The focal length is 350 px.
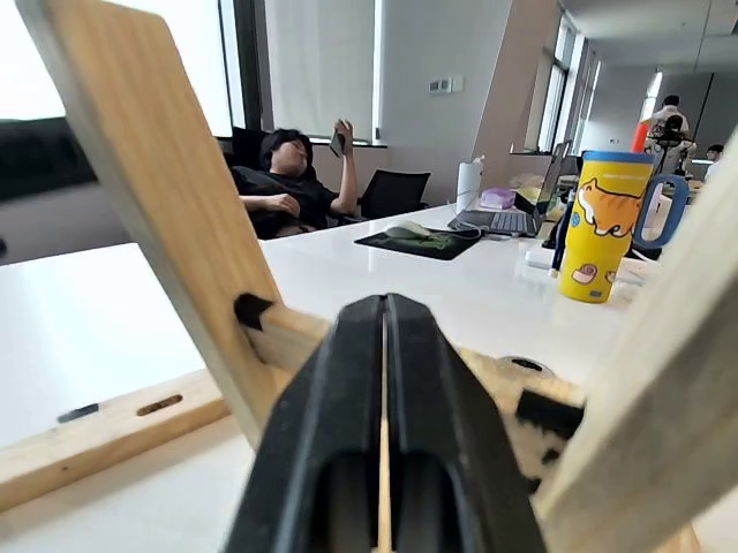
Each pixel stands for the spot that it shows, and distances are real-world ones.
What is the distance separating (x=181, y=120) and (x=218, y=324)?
76 millimetres

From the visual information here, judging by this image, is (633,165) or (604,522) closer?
(604,522)

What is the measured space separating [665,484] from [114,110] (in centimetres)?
17.6

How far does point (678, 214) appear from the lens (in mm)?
471

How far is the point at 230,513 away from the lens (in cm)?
20.0

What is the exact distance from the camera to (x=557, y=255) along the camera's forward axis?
574mm

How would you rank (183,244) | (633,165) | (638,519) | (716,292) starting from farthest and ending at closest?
(633,165), (183,244), (638,519), (716,292)

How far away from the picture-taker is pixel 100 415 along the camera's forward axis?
242mm

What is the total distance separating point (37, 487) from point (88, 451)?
30 millimetres

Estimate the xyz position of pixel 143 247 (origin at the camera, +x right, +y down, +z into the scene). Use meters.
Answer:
(-0.081, -0.016, 0.124)

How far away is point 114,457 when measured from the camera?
0.740 ft

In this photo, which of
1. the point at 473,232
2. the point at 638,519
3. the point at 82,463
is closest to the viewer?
the point at 638,519

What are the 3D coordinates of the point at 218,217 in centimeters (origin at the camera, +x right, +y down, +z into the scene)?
(-6.1, -3.0, 13.7)

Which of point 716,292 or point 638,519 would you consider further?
point 638,519

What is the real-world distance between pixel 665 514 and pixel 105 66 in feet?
0.630

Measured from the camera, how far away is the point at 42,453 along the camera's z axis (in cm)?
21.0

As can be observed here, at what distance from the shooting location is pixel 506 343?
0.393 meters

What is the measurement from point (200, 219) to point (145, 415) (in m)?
0.186

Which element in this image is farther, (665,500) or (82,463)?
(82,463)

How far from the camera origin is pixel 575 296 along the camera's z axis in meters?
0.525

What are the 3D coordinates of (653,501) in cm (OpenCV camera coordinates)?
(6.5, 4.9, 8.1)

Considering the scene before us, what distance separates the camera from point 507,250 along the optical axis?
2.619ft

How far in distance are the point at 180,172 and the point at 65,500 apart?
213 millimetres
